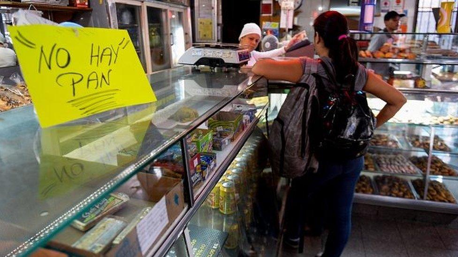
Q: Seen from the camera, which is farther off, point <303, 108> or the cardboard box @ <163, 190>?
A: point <303, 108>
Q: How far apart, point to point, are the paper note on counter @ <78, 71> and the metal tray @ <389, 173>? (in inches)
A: about 86.1 inches
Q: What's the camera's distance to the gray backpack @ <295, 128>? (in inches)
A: about 67.4 inches
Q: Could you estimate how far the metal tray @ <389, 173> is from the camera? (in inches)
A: about 103.0 inches
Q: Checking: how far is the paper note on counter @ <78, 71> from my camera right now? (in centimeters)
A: about 90.0 centimeters
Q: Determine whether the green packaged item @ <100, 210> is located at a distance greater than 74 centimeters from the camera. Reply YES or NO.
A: YES
